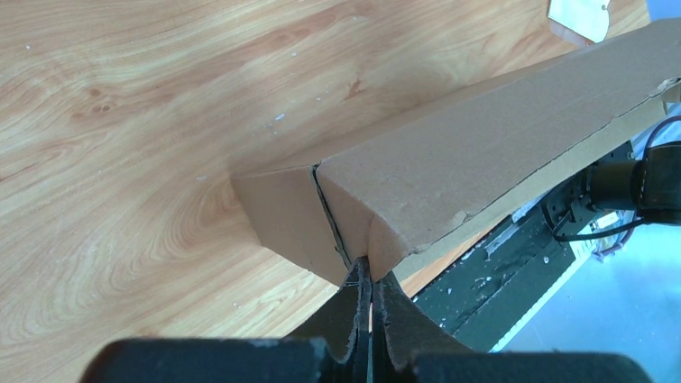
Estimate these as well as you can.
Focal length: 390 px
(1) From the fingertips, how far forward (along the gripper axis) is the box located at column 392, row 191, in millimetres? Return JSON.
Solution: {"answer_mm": 13}
